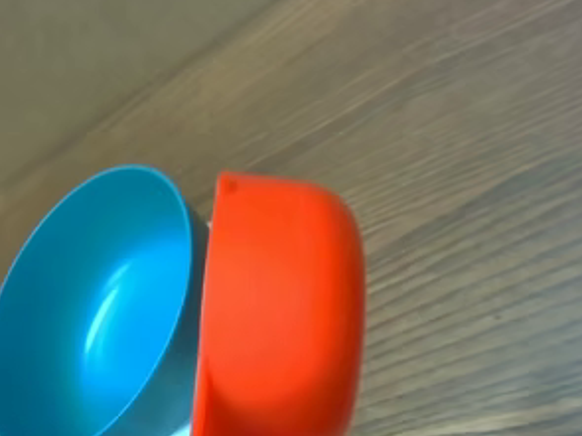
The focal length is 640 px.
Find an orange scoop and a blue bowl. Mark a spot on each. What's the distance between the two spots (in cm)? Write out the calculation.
Orange scoop: at (285, 271), depth: about 9.3 cm
Blue bowl: at (91, 336), depth: about 42.2 cm
Gap across the image: about 9.3 cm
Depth gap = 42.2 - 9.3 = 32.9 cm
Total distance = sqrt(gap across the image^2 + depth gap^2) = sqrt(9.3^2 + 32.9^2) = 34.2 cm
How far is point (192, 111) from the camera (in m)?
0.535
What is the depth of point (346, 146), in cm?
40.7
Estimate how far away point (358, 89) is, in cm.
42.0
